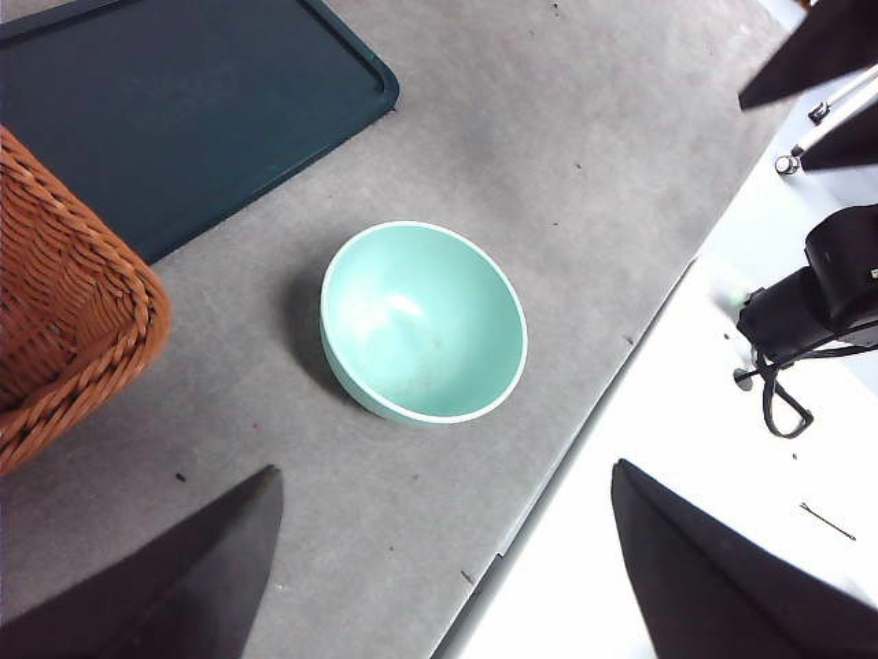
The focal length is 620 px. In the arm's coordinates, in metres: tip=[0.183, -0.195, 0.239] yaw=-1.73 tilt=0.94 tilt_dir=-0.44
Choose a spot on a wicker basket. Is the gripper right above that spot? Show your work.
Wicker basket: pixel (84, 305)
Spot straight below the gripper: (291, 610)
Gap right in the image ≈ -0.116 m
Gap up in the image ≈ 0.120 m
Image right, in the arm's axes = (cos(yaw), sin(yaw)) = (cos(-1.73), sin(-1.73)) = (-0.159, -0.987)
Image up, in the arm's axes = (-sin(yaw), cos(yaw)) = (0.987, -0.159)
Move = gap right · image right + gap up · image up = -0.116 · (-0.159, -0.987) + 0.120 · (0.987, -0.159) = (0.137, 0.095) m
Goal = tip + move = (0.183, -0.195) + (0.137, 0.095) = (0.320, -0.100) m
Distance to move = √(0.137² + 0.095²) = 0.167 m
Lined up (within 0.02 m)? 0.167 ≥ 0.02, so no
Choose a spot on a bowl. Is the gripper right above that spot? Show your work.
Bowl: pixel (421, 316)
Spot straight below the gripper: (291, 610)
Gap right in the image ≈ 0.059 m
Gap up in the image ≈ 0.171 m
Image right, in the arm's axes = (cos(yaw), sin(yaw)) = (cos(-1.73), sin(-1.73)) = (-0.159, -0.987)
Image up, in the arm's axes = (-sin(yaw), cos(yaw)) = (0.987, -0.159)
Move = gap right · image right + gap up · image up = 0.059 · (-0.159, -0.987) + 0.171 · (0.987, -0.159) = (0.159, -0.085) m
Goal = tip + move = (0.183, -0.195) + (0.159, -0.085) = (0.342, -0.280) m
Distance to move = √(0.159² + (-0.085)²) = 0.180 m
Lined up (within 0.02 m)? 0.180 ≥ 0.02, so no
